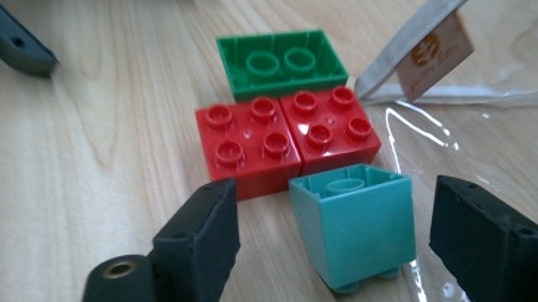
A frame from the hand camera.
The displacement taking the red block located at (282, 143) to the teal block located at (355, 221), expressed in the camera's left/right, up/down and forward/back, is 2.3cm to the right, 2.5cm down and 1.9cm back.
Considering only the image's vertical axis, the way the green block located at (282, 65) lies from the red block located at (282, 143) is up.
